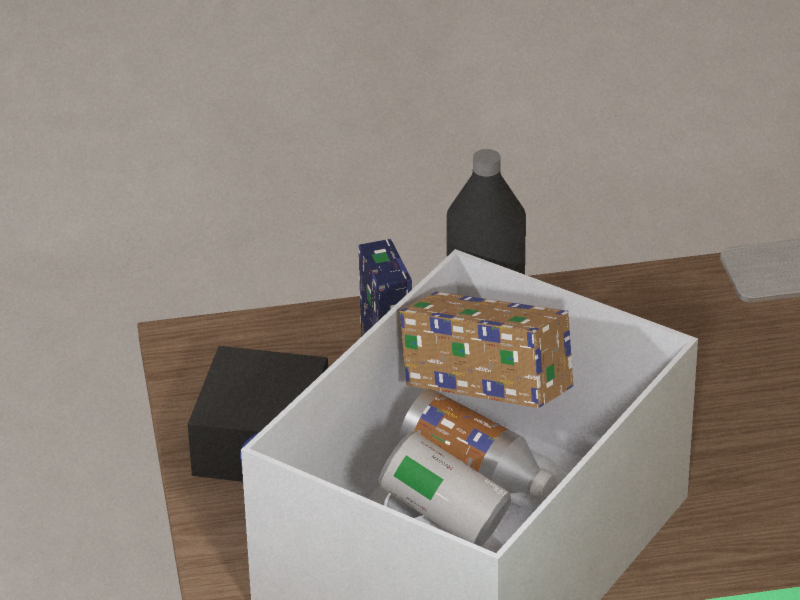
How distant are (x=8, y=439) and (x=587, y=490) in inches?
60.16

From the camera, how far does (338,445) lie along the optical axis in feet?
9.215

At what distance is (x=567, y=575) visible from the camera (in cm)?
267.7

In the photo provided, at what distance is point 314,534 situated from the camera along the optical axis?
8.688ft

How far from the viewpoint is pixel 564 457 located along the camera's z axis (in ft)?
9.708

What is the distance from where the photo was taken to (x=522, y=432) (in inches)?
117.84

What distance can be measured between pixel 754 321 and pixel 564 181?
53.36 inches

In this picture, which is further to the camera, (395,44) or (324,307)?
(395,44)

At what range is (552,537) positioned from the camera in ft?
8.559

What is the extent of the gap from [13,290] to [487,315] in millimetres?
1663

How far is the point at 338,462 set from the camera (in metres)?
2.822

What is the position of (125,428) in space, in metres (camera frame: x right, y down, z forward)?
(-0.412, 0.193, 3.983)

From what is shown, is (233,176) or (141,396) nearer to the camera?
(141,396)

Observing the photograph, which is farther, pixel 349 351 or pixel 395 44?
pixel 395 44

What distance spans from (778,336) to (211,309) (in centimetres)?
131.5

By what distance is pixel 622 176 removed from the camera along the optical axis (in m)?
4.494

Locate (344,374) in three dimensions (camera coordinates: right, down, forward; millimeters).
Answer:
(-58, 78, 2767)
